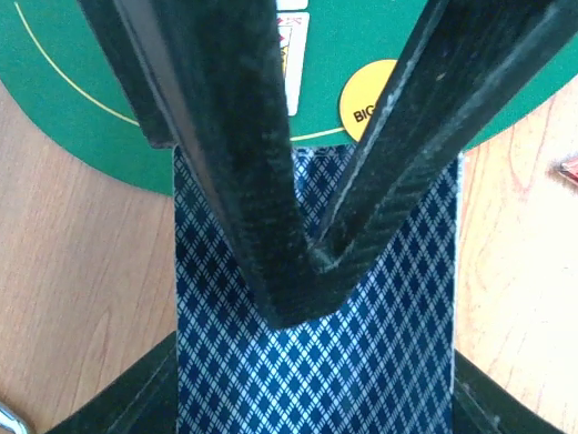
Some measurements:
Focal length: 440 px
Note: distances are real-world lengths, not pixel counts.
Between point (392, 299) and point (448, 361), the distance is 0.5 in.
Of point (404, 38) and point (404, 233), the one with the larger depth is point (404, 38).
In camera coordinates, point (392, 299) has a depth of 3.1 in.
Along the camera's viewing axis, point (485, 391) is 2.6 in out.
Measured in 3D, the distance from point (298, 422) to point (404, 233) is 1.6 in.
Relative to the camera, point (448, 361) sits at a depth of 2.9 in.
In this image, the depth of point (298, 422) is roughly 3.3 in.
Seen from the camera, point (395, 296) lies at a depth of 3.1 in.
